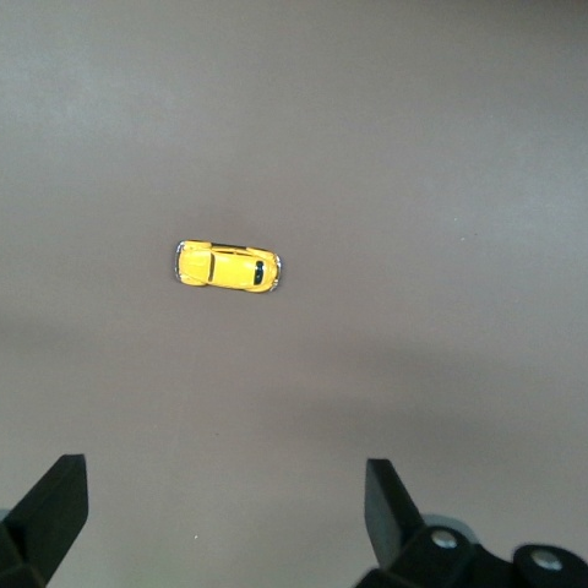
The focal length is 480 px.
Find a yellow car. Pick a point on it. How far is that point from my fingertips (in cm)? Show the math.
Where the fingertips would meet: at (230, 468), depth ~ 16.4 cm
Yellow car: at (202, 263), depth ~ 49.6 cm
Forward = object depth - fingertip depth = 49.6 - 16.4 = 33.2 cm
Right of the fingertips ~ -5.1 cm
Down from the fingertips ~ -9.3 cm
Total distance = sqrt(forward**2 + right**2 + down**2) = sqrt(33.2**2 + (-5.1)**2 + (-9.3)**2) = 34.9 cm
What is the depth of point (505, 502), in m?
0.583
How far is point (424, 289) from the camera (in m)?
0.533
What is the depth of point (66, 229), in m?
0.521
